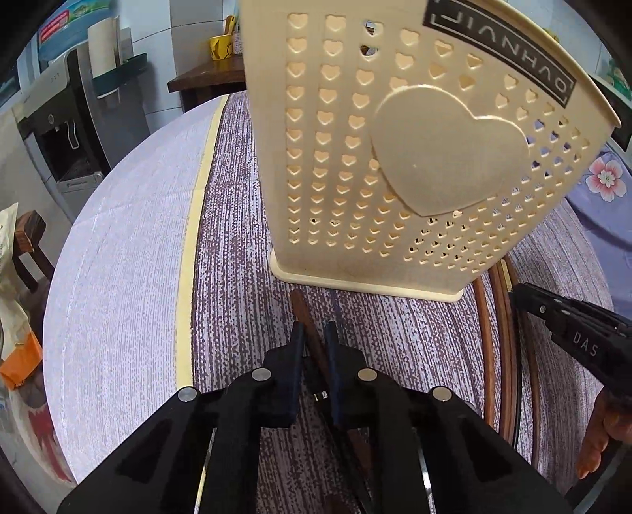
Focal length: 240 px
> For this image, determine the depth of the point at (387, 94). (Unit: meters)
The camera is 0.050 m from the point at (387, 94).
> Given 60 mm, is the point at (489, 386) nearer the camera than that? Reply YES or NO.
NO.
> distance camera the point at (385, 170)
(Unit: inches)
Depth: 2.8 in.
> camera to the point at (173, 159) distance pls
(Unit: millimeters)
Close to 206 mm.
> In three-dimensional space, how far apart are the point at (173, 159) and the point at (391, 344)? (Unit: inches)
~10.3 in
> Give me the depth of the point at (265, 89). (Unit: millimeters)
Roughly 53 mm.
